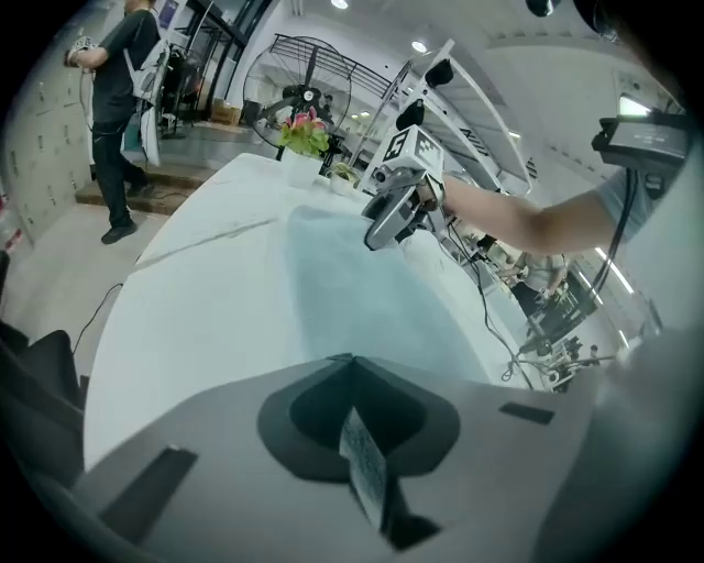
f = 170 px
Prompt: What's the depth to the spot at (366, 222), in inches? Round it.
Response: 9

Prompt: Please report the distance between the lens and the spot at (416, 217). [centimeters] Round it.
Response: 26

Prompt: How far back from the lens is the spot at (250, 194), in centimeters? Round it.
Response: 22

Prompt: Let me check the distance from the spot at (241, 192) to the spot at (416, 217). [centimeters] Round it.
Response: 28

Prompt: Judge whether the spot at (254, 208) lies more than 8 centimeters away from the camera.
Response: yep

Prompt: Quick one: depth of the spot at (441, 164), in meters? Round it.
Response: 0.20

